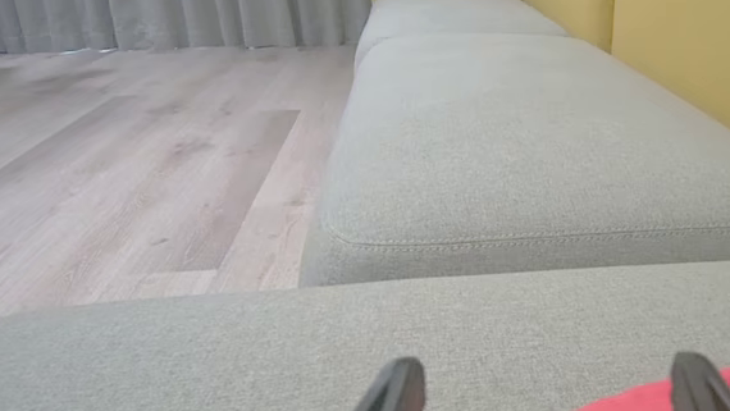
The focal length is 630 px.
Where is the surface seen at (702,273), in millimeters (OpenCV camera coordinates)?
(229, 42, 394)

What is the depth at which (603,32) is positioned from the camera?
1.585 meters

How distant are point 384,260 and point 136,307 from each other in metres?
0.206

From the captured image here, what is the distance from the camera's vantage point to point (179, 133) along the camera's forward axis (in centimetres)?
225.2

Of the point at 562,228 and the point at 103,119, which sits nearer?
the point at 562,228

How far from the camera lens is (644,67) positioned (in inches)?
49.84

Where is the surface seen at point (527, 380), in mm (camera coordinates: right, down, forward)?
(77, 85, 294)

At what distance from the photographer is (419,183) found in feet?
2.124

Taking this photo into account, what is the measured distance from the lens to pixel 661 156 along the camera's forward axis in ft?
2.125

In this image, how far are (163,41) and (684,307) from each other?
3.771m

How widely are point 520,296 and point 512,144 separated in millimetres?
344

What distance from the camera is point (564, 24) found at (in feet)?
6.332

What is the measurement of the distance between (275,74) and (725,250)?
8.828 ft

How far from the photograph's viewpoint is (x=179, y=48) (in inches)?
150.36

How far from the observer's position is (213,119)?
238.8cm

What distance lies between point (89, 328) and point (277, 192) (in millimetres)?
1266

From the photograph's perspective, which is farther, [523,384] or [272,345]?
[272,345]

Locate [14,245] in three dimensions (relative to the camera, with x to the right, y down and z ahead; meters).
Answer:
(-0.705, 0.094, 1.519)

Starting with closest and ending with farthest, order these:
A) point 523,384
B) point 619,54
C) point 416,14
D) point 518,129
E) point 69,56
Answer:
point 523,384 → point 518,129 → point 619,54 → point 416,14 → point 69,56

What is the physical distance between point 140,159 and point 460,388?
1845 millimetres

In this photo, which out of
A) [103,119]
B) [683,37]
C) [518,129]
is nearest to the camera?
[518,129]

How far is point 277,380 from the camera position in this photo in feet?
1.088

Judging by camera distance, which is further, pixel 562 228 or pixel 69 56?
pixel 69 56
